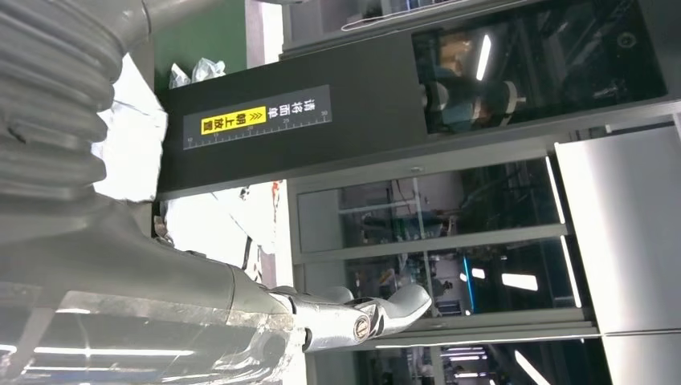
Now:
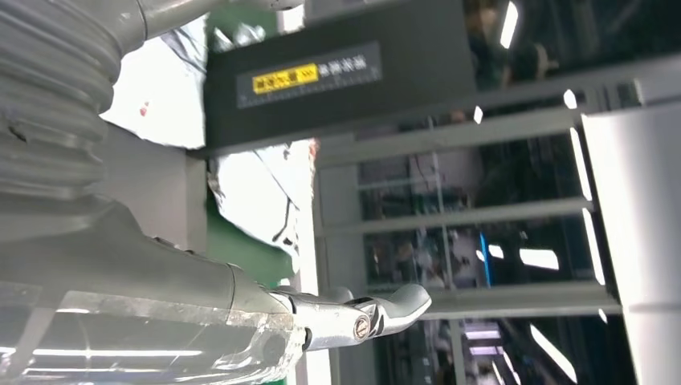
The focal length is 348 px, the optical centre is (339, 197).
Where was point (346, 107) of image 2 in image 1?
[296, 151]
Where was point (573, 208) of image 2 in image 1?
[550, 234]
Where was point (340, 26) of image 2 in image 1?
[292, 67]
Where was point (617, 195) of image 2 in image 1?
[592, 220]
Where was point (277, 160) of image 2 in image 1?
[234, 200]
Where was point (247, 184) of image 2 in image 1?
[201, 225]
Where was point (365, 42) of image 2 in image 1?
[316, 85]
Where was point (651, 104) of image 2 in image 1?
[620, 133]
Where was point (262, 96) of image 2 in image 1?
[208, 138]
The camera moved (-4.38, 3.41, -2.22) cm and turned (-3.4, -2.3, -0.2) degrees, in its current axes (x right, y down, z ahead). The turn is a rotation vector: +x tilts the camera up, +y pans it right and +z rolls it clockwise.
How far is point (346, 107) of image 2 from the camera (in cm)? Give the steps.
Same point in image 1: (296, 151)
Lens distortion: small
Corrected for the turn = (296, 151) rotated by (3.4, 2.3, 0.2) degrees = (310, 130)
Disparity in x = 310 - 346 = -36 px
Pixels from centre = 310 - 339 = -29 px
Depth = (focal length × move right - pixels from centre × move ahead) / disparity = (348 × (-4.38) - (-29) × (-2.22)) / (-36) = (-1524.24 - 64.38) / (-36) = -1588.62 / (-36) = 44.1 cm
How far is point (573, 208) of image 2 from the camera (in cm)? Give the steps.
Same point in image 1: (550, 234)
Lens distortion: small
Corrected for the turn = (550, 234) rotated by (3.4, 2.3, 0.2) degrees = (568, 215)
Disparity in y = 215 - 208 = 7 px, too small to triangulate
Depth ≈ 222.9 cm
